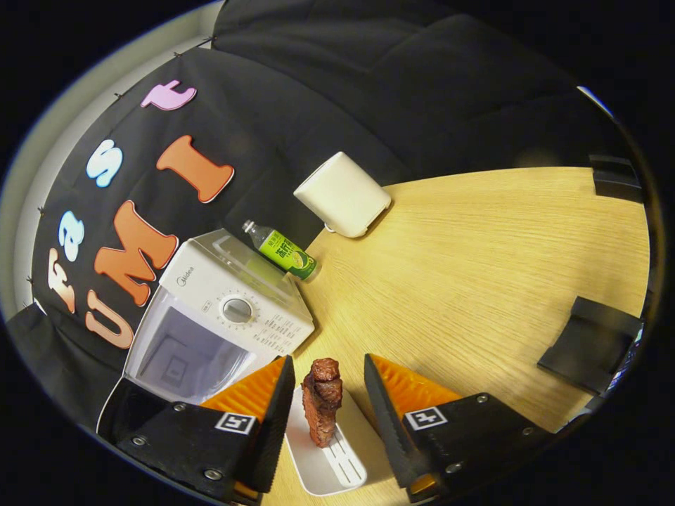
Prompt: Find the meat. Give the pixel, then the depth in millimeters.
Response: (323,400), 112 millimeters

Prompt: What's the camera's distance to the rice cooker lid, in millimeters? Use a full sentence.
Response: I don't see any rice cooker lid in this image.

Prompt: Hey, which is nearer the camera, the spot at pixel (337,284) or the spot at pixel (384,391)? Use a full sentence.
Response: In the comparison between the spot at pixel (337,284) and the spot at pixel (384,391), the closer to the camera is the spot at pixel (384,391).

